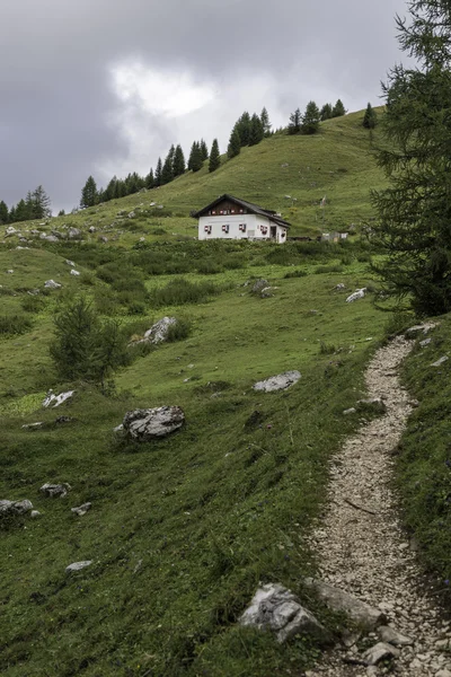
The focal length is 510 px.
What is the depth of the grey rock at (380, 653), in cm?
550.0
